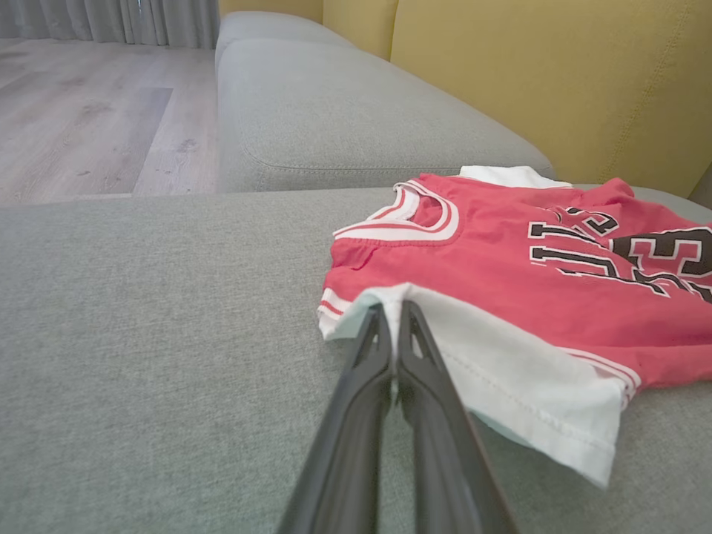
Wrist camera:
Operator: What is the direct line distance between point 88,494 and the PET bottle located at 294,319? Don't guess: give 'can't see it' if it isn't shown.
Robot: can't see it
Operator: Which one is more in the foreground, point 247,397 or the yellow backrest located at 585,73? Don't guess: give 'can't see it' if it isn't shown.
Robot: Point 247,397.
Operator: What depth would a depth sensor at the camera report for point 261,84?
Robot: 72.7 cm.
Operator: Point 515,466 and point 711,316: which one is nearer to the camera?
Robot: Point 515,466.
